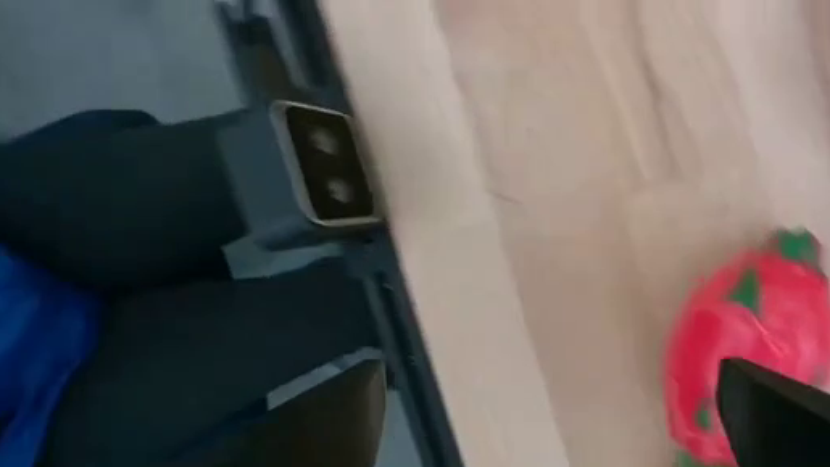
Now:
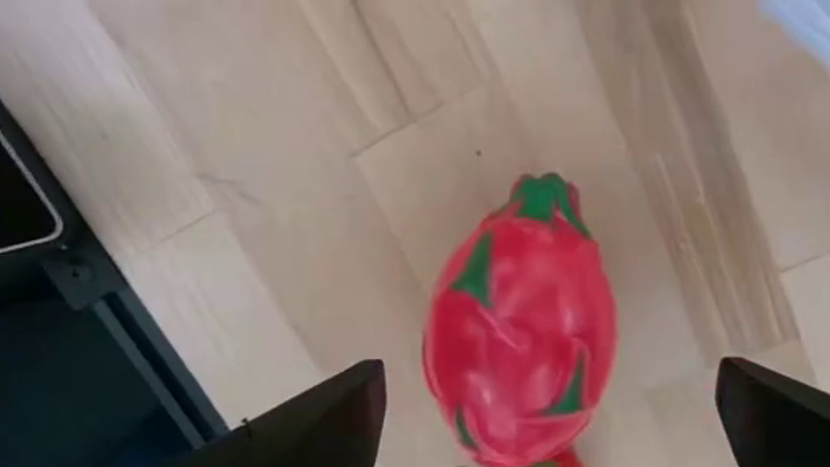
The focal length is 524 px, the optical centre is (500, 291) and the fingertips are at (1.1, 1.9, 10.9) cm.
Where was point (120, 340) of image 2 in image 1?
[375, 312]
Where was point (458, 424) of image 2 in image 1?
[704, 409]
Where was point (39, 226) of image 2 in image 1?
[360, 209]
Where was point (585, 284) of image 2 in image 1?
[825, 316]
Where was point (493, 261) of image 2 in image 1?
[761, 285]
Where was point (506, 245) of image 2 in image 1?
[770, 275]
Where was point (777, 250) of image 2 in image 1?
out of view
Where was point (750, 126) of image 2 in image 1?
out of view
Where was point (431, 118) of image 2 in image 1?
[693, 178]
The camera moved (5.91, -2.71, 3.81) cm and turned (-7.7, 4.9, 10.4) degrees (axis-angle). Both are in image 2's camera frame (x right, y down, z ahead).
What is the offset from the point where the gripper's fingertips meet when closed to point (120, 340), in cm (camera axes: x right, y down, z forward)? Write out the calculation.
Match in image 1: (375, 312)
Lens distortion: small
Corrected for the turn = (375, 312) rotated by (7.7, -4.9, -10.4) degrees = (326, 268)
Parallax in x = 326 - 120 = 206 px
Pixels from centre = 326 - 500 = -174 px
Depth = (focal length · move right - pixels from centre · move ahead) / parallax = (524 · 5.91 - (-174) · 3.81) / 206 = (3096.84 - (-662.94)) / 206 = 3759.78 / 206 = 18.3 cm
Right of the camera ≈ -13.5 cm
Down from the camera ≈ 1.7 cm
From the fingertips = (right, down, depth) - fingertips = (-13.5, 1.7, 18.3) - (1.1, 1.9, 10.9) = (-14.6, -0.2, 7.4) cm
Would the fingertips close on that exact spot? no
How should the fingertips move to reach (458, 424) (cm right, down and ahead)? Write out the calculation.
Match in image 1: (704, 409)
Lens distortion: small
Corrected for the turn = (704, 409) rotated by (7.7, -4.9, -10.4) degrees = (662, 302)
Parallax in x = 662 - 458 = 204 px
Pixels from centre = 662 - 500 = 162 px
Depth = (focal length · move right - pixels from centre · move ahead) / parallax = (524 · 5.91 - 162 · 3.81) / 204 = (3096.84 - 617.22) / 204 = 2479.62 / 204 = 12.2 cm
Right of the camera = (x - centre x) · depth / focal length = (458 - 500) · 12.2 / 524 = -1.0 cm
Down from the camera = (y - centre y) · depth / focal length = (424 - 291) · 12.2 / 524 = 3.1 cm
From the fingertips = (right, down, depth) - fingertips = (-1.0, 3.1, 12.2) - (1.1, 1.9, 10.9) = (-2.1, 1.2, 1.3) cm
Would the fingertips close on that exact spot? maybe
